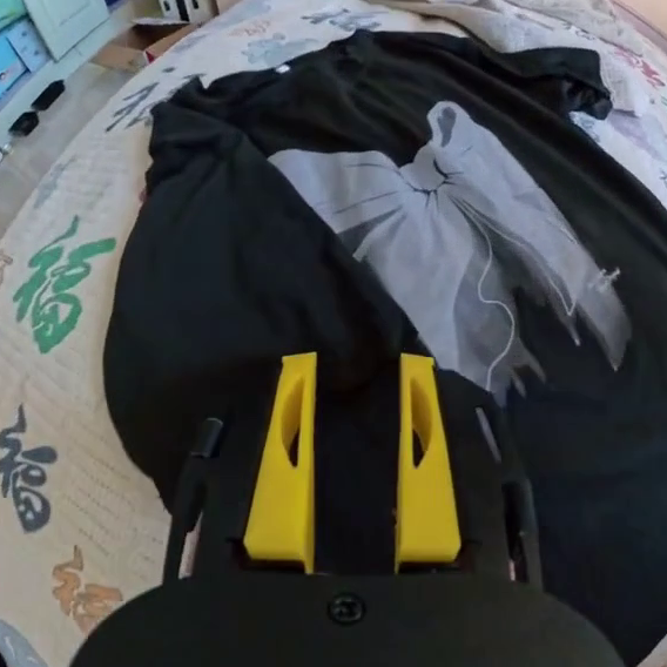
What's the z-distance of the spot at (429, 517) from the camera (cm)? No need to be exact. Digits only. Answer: 6
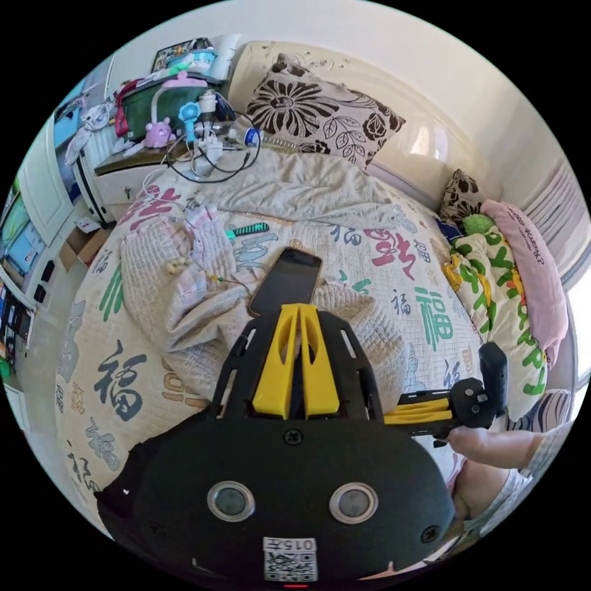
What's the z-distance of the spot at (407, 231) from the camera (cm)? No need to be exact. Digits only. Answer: 47
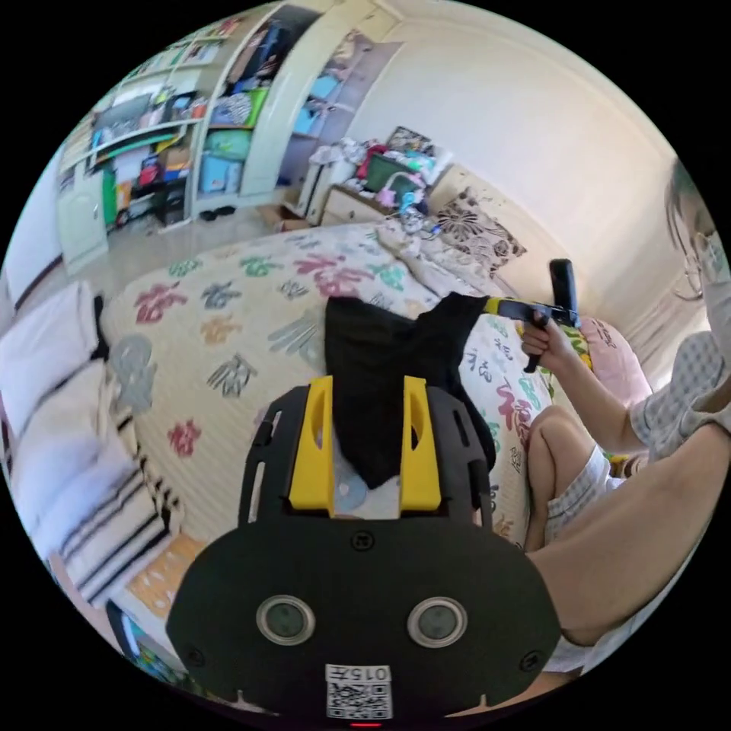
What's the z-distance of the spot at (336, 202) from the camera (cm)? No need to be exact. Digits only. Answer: 118
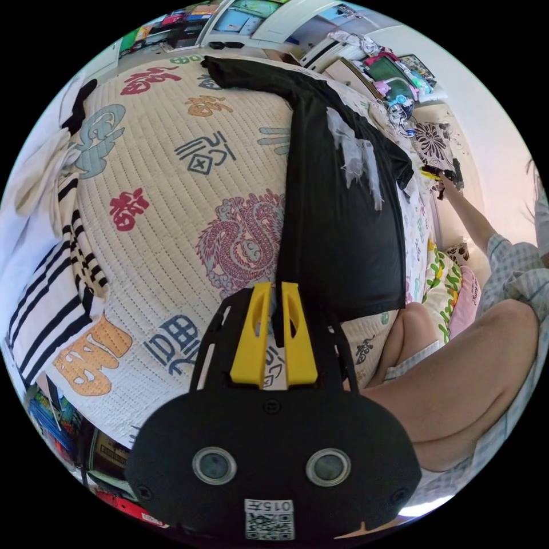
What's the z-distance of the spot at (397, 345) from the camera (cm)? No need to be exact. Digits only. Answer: 39
